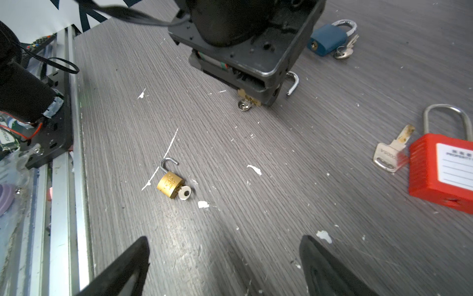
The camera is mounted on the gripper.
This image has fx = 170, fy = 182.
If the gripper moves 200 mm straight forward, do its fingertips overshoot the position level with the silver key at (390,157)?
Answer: yes
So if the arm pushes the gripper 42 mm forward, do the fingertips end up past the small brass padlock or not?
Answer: no
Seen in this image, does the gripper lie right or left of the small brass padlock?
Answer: right
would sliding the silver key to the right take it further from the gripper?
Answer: yes
